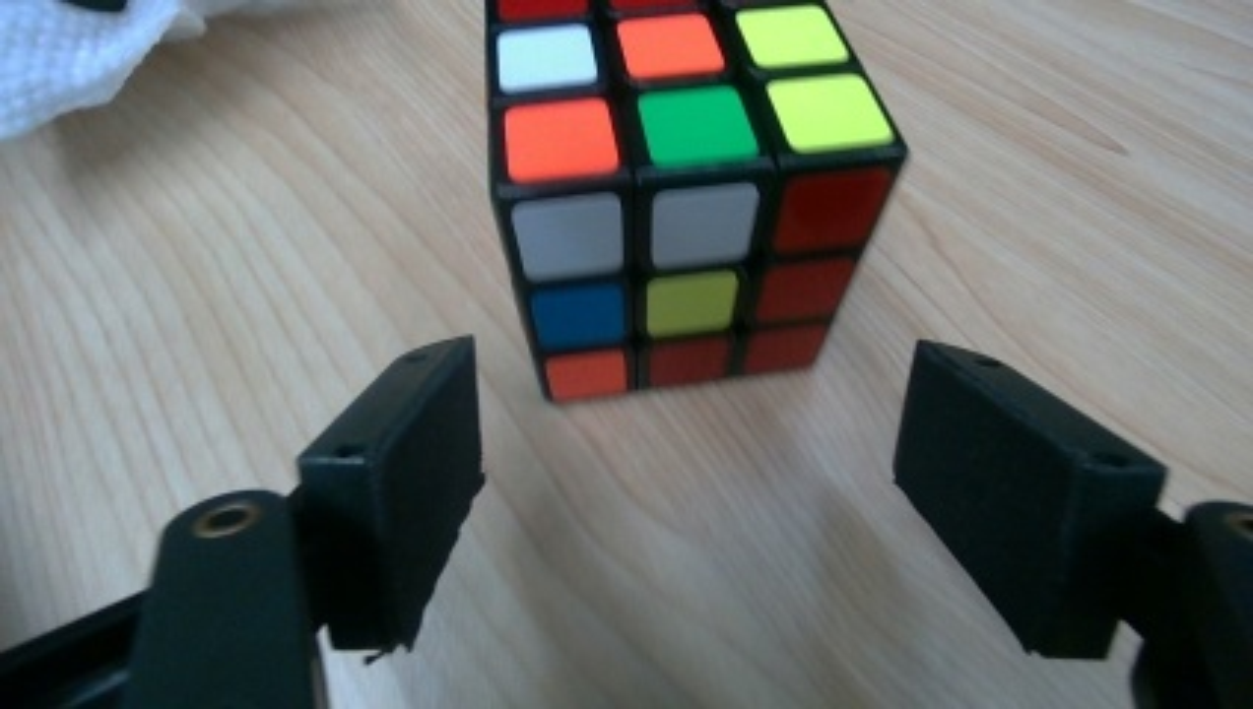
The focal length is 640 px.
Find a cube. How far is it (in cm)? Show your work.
Location: (687, 190)
Endpoints: (492, 200), (888, 200)
Apparent size = 888 - 492 = 396 px
Real size: about 5.4 cm
Depth = focal length * real size / apparent size = 640 * 5.4 / 396 = 8.7 cm
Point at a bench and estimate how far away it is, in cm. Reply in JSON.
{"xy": [223, 267], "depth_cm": 15.0}
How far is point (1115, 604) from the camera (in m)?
0.066
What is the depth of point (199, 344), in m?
0.138
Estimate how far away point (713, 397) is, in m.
0.129
